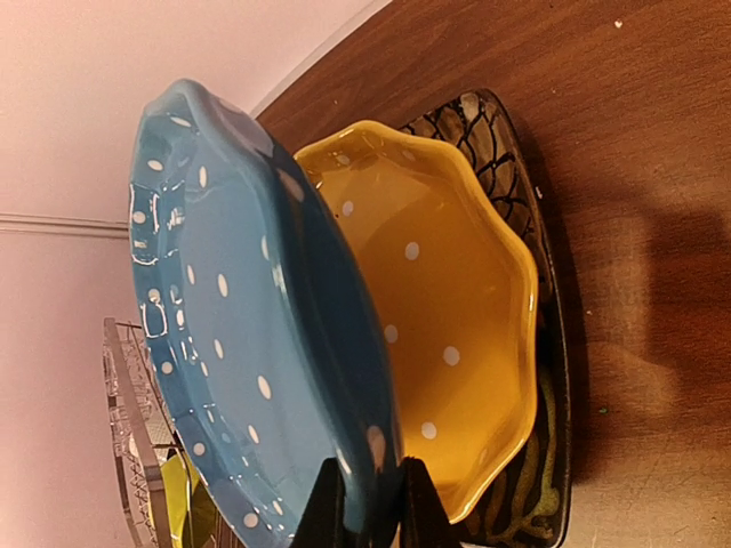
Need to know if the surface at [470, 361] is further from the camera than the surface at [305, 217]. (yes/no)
Yes.
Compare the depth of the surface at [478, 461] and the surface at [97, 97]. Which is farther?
The surface at [97, 97].
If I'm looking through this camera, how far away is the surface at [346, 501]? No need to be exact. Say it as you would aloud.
Six centimetres.
